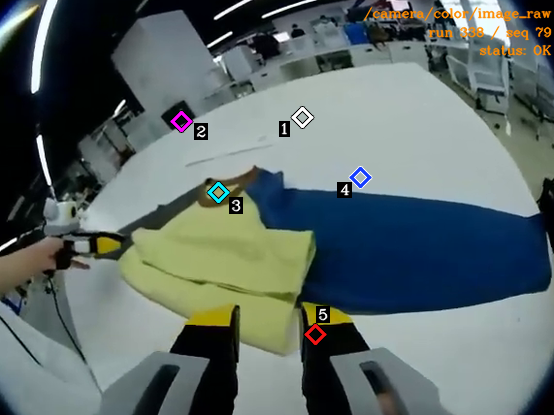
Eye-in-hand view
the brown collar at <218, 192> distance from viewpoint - 0.344 metres.
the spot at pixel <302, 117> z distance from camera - 0.442 metres.
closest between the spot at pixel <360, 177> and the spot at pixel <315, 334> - The spot at pixel <315, 334>.
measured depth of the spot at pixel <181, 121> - 2.403 metres.
